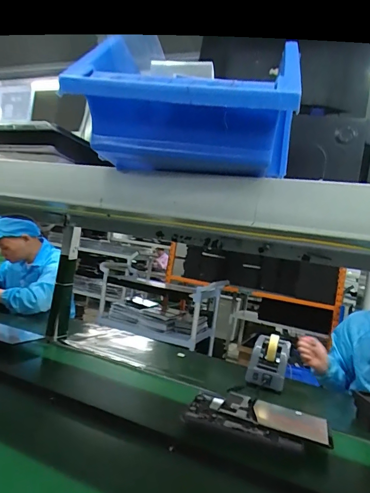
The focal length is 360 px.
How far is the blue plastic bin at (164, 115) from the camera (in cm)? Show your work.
Edges: (59, 93), (300, 102)
Real span ≈ 21.7 cm
Apparent span = √((300 − 59)² + (102 − 93)²) = 241 px
Distance from the camera = focal length × real span / apparent span = 360 × 21.7 / 241 = 32.4 cm
